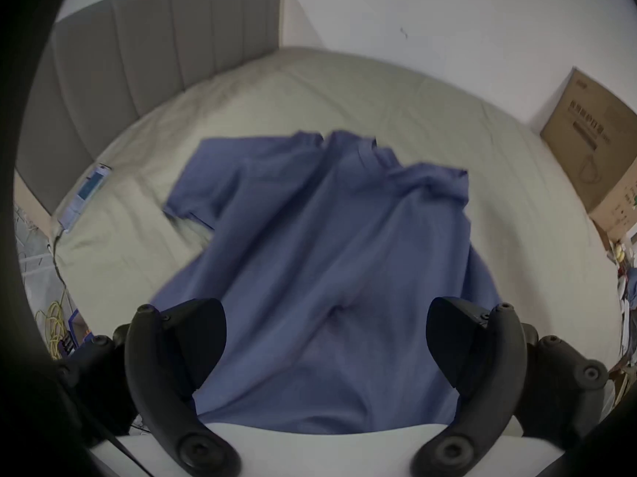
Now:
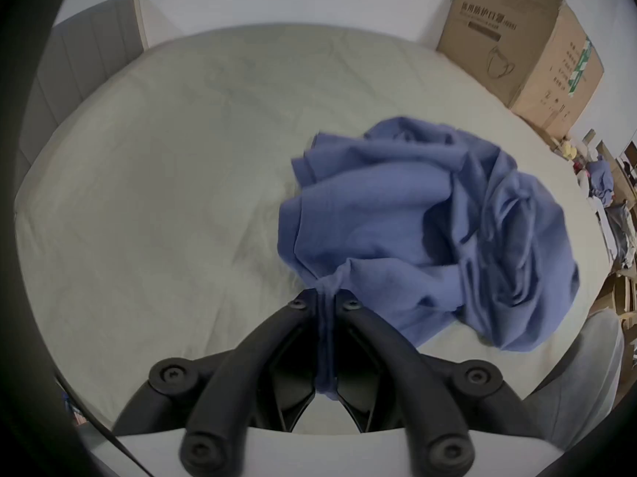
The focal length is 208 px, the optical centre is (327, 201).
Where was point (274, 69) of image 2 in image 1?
[468, 150]
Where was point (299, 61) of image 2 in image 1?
[479, 145]
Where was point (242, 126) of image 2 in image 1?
[477, 215]
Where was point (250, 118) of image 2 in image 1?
[478, 208]
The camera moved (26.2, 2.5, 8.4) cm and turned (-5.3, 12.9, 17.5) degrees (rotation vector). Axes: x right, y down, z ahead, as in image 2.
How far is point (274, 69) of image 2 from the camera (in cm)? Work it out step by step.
In image 1: (468, 150)
Lens distortion: too large to triangulate
Depth by eye ≈ 33.2 cm
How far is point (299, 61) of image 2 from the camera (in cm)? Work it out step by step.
In image 1: (479, 145)
Lens distortion: too large to triangulate
Depth by eye ≈ 36.3 cm
